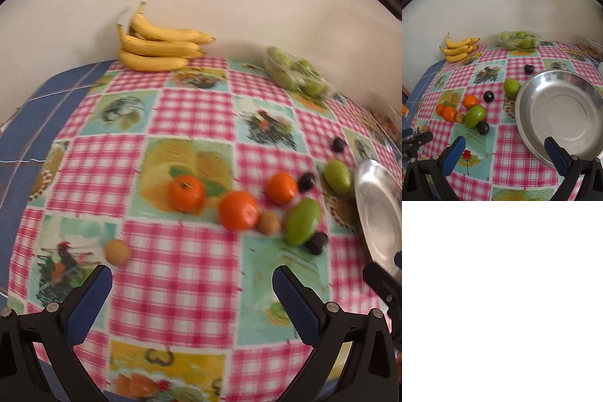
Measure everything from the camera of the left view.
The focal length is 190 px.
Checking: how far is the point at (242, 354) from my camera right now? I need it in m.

Around 0.133 m.

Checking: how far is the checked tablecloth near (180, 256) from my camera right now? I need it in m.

Around 0.178 m.

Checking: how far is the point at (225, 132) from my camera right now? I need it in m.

Around 0.269 m.

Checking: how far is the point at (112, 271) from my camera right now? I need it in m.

Around 0.164 m.

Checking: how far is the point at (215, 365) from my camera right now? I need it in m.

Around 0.126 m.

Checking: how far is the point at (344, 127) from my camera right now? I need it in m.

Around 0.338 m.

